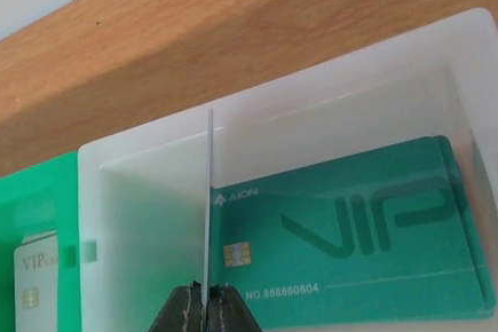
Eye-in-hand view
1. How much jaw opening does the teal card at (363, 236) require?
approx. 5.2 cm
2. Measure longest side of the teal card at (363, 236).
approx. 8.2 cm
